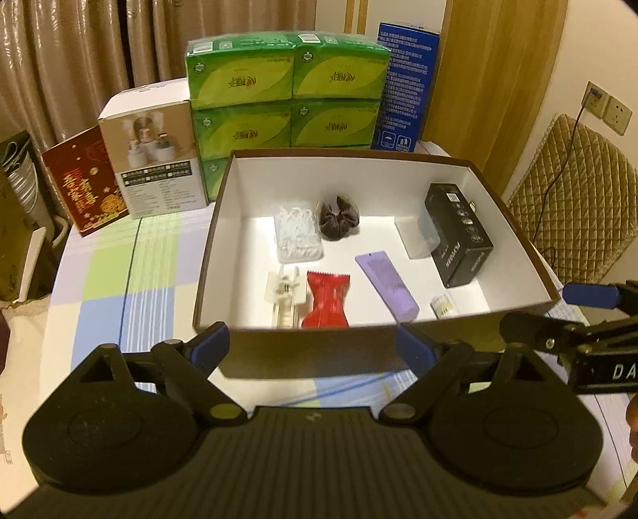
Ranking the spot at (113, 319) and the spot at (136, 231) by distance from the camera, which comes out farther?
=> spot at (136, 231)
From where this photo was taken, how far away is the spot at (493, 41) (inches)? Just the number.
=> 18.7
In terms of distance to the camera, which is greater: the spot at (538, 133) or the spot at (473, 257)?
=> spot at (538, 133)
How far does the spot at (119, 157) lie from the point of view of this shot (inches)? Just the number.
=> 13.1
